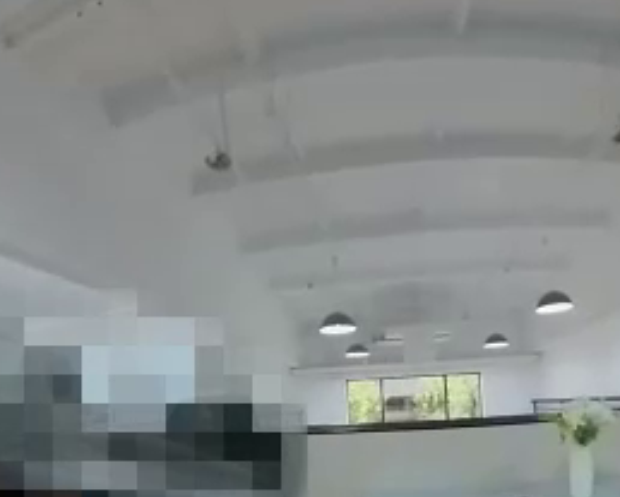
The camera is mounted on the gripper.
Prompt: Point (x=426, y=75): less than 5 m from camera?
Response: yes

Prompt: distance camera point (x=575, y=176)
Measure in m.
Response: about 3.89 m

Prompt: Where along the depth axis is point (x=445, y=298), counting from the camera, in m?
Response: about 6.37 m

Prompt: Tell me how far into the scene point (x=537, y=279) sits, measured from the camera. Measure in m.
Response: about 5.65 m

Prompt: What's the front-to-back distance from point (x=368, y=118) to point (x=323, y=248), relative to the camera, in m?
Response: about 1.68 m

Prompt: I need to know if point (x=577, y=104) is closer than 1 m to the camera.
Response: no

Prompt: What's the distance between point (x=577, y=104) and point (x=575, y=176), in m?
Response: about 1.14 m

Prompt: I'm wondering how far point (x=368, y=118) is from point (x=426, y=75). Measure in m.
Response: about 0.70 m

